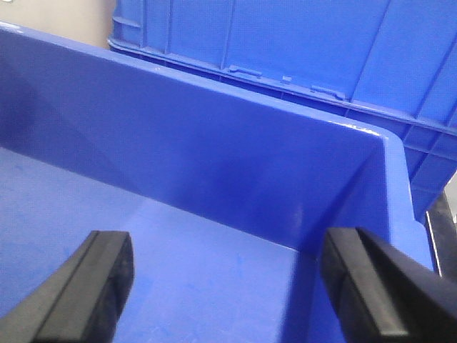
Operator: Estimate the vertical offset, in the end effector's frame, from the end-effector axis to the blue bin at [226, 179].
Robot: down 3.4 inches
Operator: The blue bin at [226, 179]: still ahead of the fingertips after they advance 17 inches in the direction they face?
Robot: no
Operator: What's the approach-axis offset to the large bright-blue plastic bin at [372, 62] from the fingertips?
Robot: 10.0 inches
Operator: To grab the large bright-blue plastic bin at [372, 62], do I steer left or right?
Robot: right
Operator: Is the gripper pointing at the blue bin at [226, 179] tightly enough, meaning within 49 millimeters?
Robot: no
